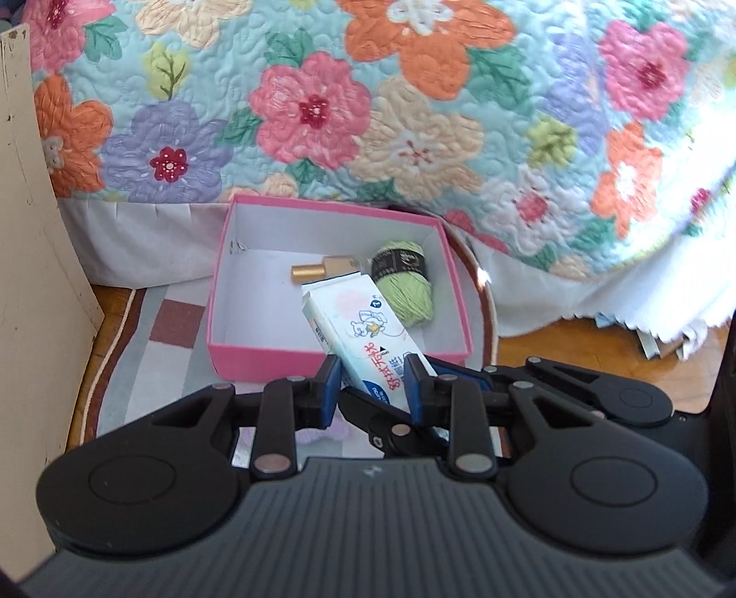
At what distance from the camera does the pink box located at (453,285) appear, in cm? Along the camera's viewing axis, the pink box located at (453,285) is 43.0 cm out.
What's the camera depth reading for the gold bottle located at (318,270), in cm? The depth of the gold bottle located at (318,270) is 47.4 cm.
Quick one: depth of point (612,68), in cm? The z-distance from the camera to point (612,68) is 28.2 cm.
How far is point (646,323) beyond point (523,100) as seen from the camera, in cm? The depth of point (646,323) minus the depth of point (523,100) comes out to 23.6 cm.
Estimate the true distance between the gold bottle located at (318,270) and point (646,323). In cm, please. The direct distance between the gold bottle located at (318,270) and point (646,323) works out to 64.6 cm.
